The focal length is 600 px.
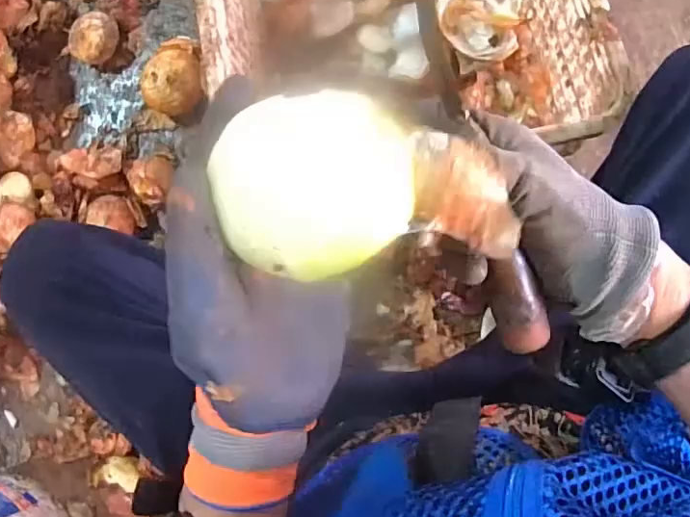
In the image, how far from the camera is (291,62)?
2.220ft

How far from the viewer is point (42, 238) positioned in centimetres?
39.4

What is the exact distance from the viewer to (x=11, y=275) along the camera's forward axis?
40.8 cm

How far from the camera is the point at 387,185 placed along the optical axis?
0.222 m

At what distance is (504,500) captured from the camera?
0.717 ft

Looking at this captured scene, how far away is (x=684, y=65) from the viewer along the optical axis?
0.363 metres

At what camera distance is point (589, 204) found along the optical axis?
0.251 meters

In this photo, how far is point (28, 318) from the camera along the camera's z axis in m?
0.408

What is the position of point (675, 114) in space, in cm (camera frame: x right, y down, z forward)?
(23.3, -9.7, 36.1)

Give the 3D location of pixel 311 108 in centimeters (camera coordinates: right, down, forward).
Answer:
(-1.4, -6.2, 23.9)

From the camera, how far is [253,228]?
0.216 meters
